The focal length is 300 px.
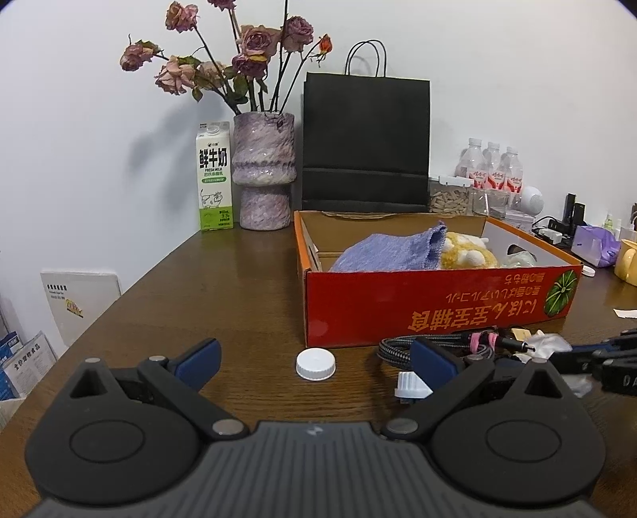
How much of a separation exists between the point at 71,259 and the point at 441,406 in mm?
1099

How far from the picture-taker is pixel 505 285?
237 millimetres

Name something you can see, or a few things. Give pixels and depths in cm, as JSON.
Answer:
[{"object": "white cap", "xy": [315, 363], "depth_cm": 21.5}]

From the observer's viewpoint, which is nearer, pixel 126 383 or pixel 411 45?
pixel 126 383

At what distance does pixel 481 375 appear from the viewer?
0.259 feet

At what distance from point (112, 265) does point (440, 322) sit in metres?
0.902

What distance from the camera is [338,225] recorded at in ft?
1.451

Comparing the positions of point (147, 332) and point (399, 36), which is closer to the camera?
point (147, 332)

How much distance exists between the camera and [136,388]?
8.1cm

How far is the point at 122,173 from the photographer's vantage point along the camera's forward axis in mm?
663

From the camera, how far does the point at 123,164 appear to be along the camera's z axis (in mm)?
655

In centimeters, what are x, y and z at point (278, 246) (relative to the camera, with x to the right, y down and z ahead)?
(-6.6, -3.6, 51.6)

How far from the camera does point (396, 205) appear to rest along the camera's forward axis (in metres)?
0.585

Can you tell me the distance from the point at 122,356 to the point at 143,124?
2.185 feet

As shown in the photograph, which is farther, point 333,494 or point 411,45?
point 411,45

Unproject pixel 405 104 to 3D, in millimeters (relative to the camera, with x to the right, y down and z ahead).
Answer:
(178, -323, 513)

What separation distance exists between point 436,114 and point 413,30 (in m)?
0.235

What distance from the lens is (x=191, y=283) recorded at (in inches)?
14.61
